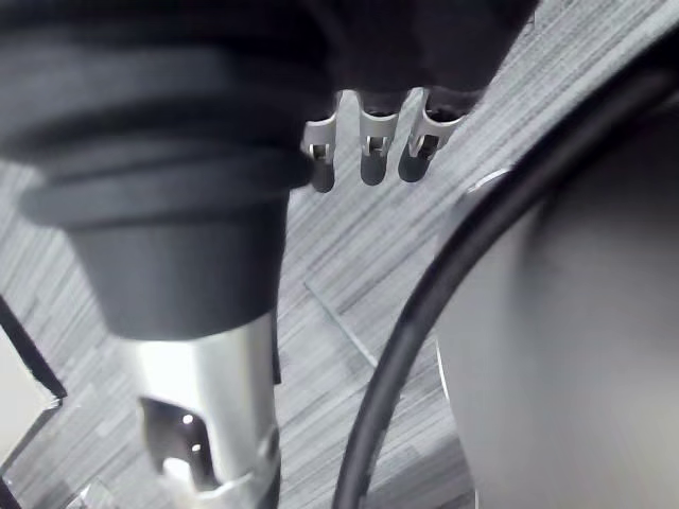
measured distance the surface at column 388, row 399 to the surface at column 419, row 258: 20.0 inches.
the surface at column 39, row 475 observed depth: 37.5 inches.
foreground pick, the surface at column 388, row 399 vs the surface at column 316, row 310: The surface at column 388, row 399.
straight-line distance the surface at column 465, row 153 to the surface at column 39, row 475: 57.3 inches.
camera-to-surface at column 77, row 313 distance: 33.1 inches.
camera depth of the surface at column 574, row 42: 18.6 inches.
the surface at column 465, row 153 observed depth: 20.9 inches.
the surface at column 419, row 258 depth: 22.3 inches.
